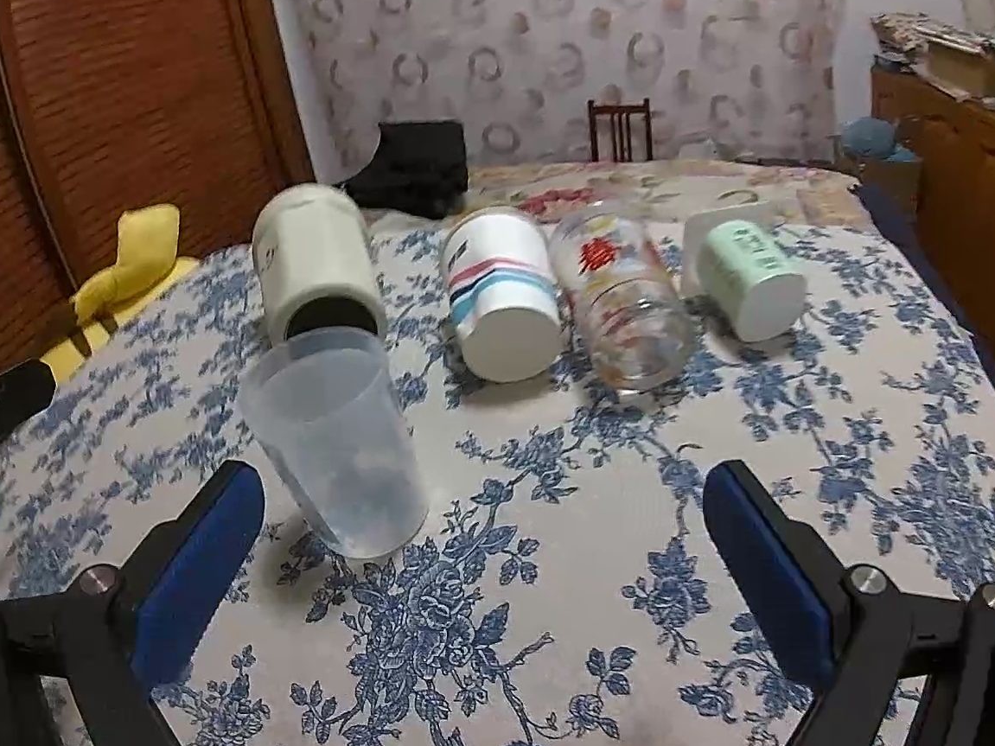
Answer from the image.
Before the grasp: does the white striped cup at pixel (500, 294) fit within a 28 mm grip aperture? No.
Say the depth of the cream tumbler at pixel (319, 268). 291 mm.
Work out how far the mint green cup at pixel (751, 272) is from the camera's viewpoint. It's roughly 253 mm from the lens.
The white striped cup at pixel (500, 294) is how far from the camera? Close to 264 mm.
